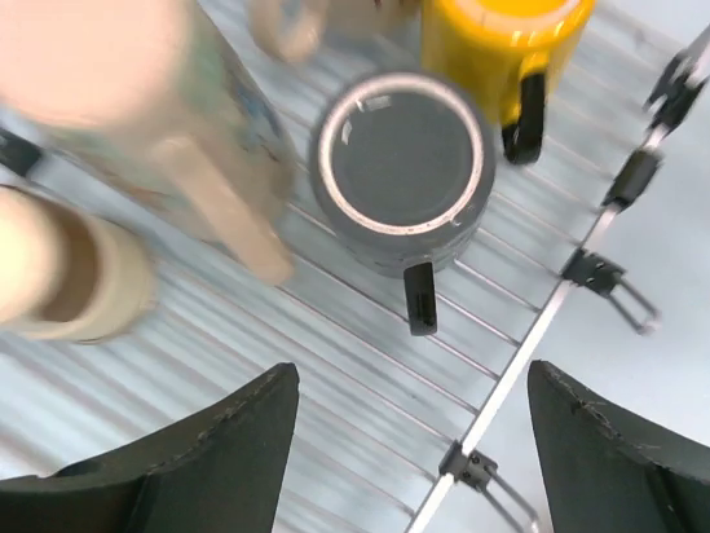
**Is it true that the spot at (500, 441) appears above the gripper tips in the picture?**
no

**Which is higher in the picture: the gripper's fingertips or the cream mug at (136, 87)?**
the cream mug at (136, 87)

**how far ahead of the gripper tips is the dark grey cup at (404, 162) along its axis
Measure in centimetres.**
about 11.3 centimetres

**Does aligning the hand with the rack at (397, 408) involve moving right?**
no

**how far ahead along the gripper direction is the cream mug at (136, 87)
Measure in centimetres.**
about 8.7 centimetres

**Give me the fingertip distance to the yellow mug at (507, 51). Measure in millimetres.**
about 170 millimetres

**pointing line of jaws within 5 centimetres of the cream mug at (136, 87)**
no

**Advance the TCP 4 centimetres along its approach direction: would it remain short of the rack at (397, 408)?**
yes

